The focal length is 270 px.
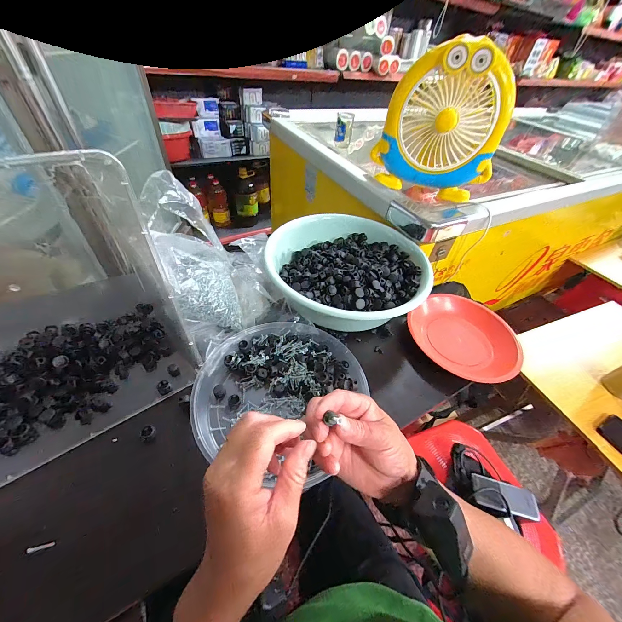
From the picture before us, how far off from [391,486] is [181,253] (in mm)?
383

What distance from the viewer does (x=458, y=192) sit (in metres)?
0.640

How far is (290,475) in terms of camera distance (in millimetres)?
202

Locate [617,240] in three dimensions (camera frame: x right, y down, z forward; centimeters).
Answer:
(156.0, -35.9, 137.5)

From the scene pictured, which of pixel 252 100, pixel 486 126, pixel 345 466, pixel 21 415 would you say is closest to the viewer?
pixel 345 466

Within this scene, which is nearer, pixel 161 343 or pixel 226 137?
pixel 161 343

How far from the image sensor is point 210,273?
42.2cm

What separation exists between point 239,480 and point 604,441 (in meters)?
0.862

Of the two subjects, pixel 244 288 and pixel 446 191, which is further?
pixel 446 191

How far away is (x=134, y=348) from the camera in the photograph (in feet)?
1.377

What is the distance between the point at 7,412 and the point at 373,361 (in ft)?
1.639

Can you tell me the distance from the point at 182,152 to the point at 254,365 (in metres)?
1.609

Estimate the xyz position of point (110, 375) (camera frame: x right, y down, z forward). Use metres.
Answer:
(-0.289, 0.093, 0.390)

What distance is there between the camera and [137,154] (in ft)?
3.692

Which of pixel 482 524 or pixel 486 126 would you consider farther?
pixel 486 126

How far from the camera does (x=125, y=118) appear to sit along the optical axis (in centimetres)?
104.5

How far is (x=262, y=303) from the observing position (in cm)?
49.0

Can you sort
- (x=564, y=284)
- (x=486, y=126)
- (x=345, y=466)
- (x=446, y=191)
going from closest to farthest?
(x=345, y=466)
(x=486, y=126)
(x=446, y=191)
(x=564, y=284)

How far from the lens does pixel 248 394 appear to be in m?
0.392

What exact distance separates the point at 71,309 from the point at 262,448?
39.2cm

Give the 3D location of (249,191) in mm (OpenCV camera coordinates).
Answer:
(-415, -810, 1827)

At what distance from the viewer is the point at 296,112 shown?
3.647 feet

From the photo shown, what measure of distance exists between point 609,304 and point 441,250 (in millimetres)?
993
